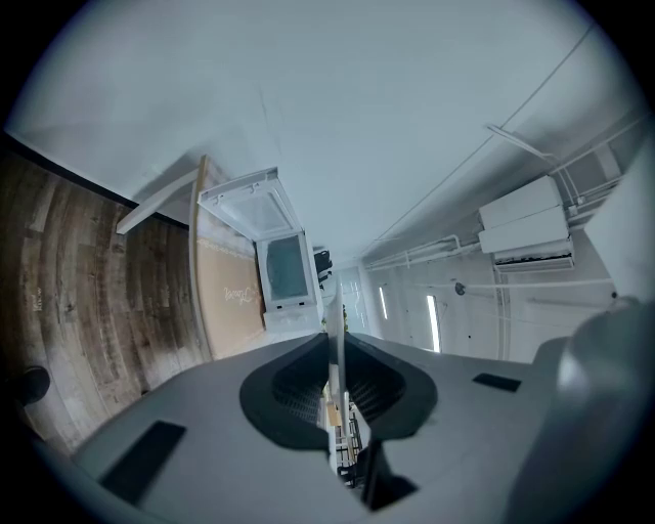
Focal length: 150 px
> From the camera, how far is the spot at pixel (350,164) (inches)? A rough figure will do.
30 inches
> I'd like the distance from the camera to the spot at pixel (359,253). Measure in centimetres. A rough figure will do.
461 centimetres
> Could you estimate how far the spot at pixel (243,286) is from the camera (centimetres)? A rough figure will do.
54 centimetres
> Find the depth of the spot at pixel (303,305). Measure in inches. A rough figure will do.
25 inches
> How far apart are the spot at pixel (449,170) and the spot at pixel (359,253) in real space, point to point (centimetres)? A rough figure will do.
378 centimetres
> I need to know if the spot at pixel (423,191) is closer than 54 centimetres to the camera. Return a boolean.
False
